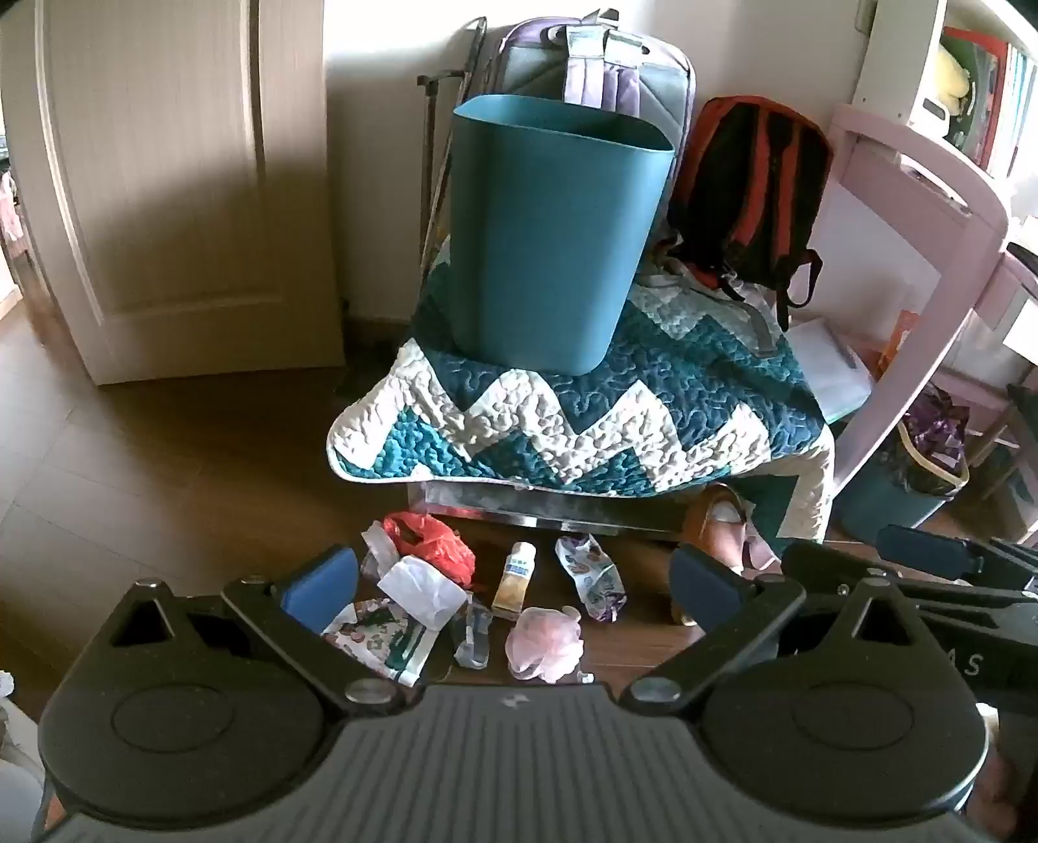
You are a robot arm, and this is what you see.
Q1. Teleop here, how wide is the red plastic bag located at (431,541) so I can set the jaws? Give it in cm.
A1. The red plastic bag located at (431,541): about 7 centimetres.

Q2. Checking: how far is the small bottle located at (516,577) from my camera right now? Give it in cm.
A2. 76 centimetres, roughly.

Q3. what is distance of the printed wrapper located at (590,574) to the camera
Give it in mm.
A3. 792 millimetres or so.

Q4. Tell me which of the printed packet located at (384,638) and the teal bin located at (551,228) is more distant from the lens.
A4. The printed packet is the more distant one.

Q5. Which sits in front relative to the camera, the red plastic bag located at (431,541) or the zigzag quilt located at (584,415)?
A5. The zigzag quilt sits closer.

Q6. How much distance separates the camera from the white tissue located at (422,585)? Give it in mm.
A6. It's about 724 millimetres away.

